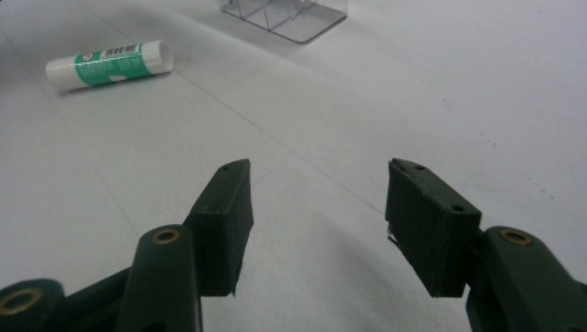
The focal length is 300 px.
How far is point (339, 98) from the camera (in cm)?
19.9
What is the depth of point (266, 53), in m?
0.246
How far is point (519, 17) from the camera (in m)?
0.224
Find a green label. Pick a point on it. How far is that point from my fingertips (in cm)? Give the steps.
Where the fingertips would meet: pixel (316, 183), depth ≈ 11.2 cm
Green label: pixel (115, 65), depth ≈ 23.8 cm
Forward = object depth - fingertip depth = 23.8 - 11.2 = 12.6 cm
Right of the fingertips ≈ -15.0 cm
Down from the fingertips ≈ -8.6 cm
Straight-line distance = √(forward² + right² + down²) = √(12.6² + (-15.0)² + (-8.6)²) = 21.4 cm
